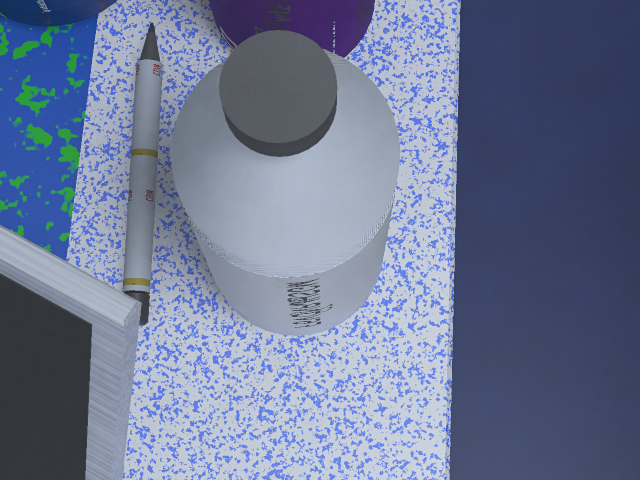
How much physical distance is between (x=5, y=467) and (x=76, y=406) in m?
0.091

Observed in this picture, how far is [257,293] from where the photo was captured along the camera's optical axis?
0.474 metres

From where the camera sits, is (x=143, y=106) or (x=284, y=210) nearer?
(x=284, y=210)

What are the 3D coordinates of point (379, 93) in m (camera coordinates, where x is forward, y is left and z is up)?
(0.426, -0.018, 0.043)

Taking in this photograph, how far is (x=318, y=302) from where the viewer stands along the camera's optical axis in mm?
489

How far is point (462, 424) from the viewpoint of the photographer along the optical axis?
4.473 feet

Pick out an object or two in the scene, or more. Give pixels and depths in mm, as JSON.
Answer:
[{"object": "pen", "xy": [143, 175], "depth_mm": 558}]

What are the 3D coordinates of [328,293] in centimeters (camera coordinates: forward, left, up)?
(47.8, -0.3, -1.8)

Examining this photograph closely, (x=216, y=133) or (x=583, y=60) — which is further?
(x=583, y=60)

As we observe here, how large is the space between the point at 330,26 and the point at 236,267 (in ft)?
0.419

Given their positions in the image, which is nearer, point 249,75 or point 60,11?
point 249,75

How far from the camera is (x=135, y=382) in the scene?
1.810ft

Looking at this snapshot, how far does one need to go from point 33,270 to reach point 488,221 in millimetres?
1077

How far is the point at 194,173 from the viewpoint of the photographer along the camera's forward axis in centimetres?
41.1

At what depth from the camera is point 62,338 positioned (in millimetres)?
375

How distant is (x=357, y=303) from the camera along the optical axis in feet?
1.767

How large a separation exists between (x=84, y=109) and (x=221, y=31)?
6.3cm

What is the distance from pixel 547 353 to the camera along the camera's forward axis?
1.377 m
